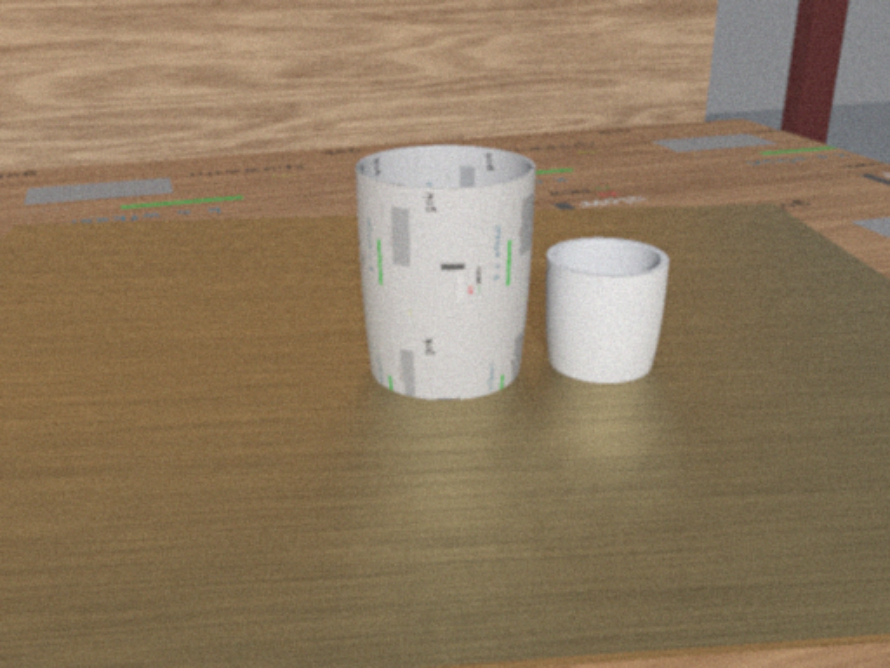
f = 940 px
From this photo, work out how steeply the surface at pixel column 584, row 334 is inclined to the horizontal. Around 87 degrees.
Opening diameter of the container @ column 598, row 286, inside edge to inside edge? Around 0.042 m.
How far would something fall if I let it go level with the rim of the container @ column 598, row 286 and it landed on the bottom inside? Around 0.040 m.
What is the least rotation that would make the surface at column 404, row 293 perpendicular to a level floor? Around 2 degrees.
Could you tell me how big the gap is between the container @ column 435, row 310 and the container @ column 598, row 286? Around 0.008 m.
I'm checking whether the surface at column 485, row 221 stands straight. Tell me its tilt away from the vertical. Around 0 degrees.
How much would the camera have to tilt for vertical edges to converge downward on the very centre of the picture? Around 66 degrees.
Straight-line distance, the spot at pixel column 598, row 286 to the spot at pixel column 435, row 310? Around 0.064 m.
